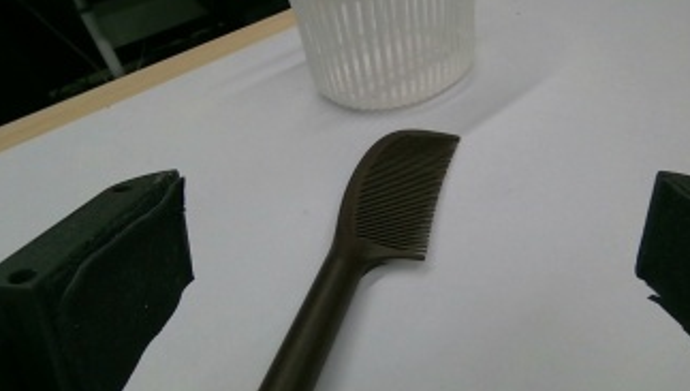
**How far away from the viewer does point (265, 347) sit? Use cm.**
19.4

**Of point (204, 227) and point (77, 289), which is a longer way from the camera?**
point (204, 227)

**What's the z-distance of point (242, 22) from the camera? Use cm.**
117.3

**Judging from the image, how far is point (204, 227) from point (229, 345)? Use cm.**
7.8

